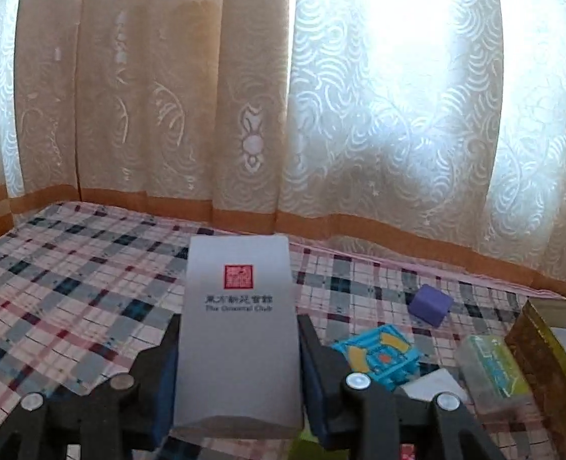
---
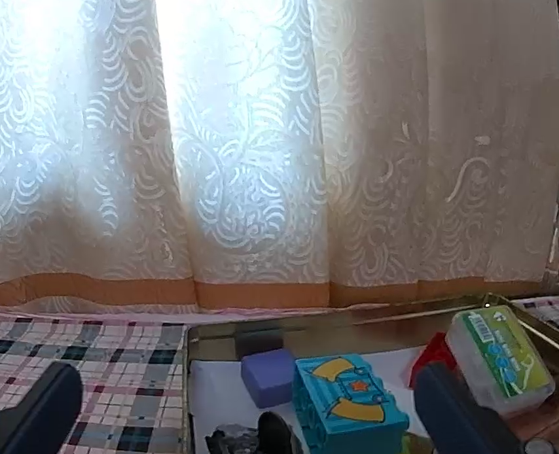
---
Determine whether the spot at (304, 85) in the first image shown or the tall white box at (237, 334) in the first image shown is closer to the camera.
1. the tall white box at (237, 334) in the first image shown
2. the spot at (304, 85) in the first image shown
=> 1
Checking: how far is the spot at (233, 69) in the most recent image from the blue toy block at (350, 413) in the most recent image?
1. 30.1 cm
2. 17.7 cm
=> 1
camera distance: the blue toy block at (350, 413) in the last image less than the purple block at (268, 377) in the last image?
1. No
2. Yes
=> 2
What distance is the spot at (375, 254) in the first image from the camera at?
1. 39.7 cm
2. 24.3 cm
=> 1
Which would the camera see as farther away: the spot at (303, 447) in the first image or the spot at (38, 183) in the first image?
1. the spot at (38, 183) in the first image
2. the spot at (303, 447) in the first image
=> 1
